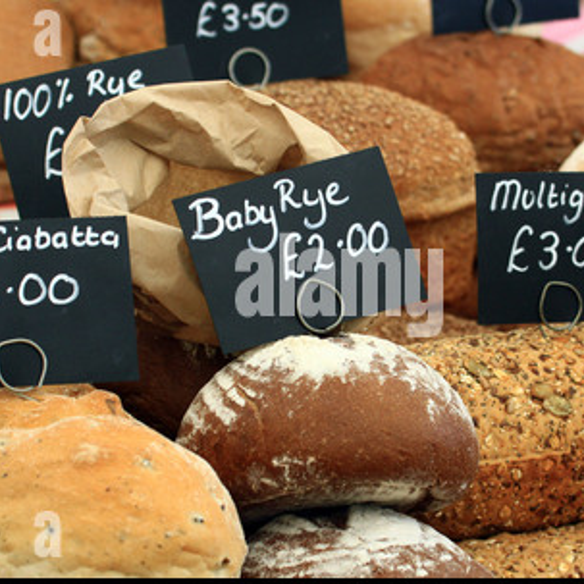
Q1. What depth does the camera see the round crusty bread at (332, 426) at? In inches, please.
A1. Maybe 30.6 inches.

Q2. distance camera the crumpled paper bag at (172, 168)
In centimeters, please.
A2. Maybe 89.9 centimeters.

